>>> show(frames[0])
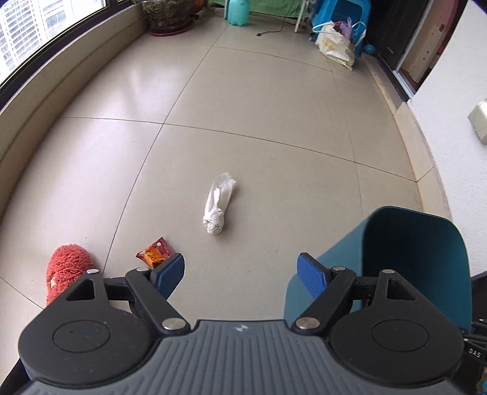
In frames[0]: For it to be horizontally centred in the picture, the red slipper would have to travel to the right.
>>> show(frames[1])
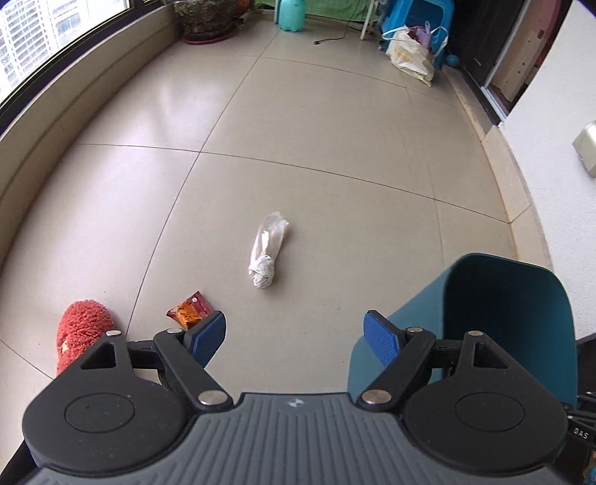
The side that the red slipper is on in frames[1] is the left.
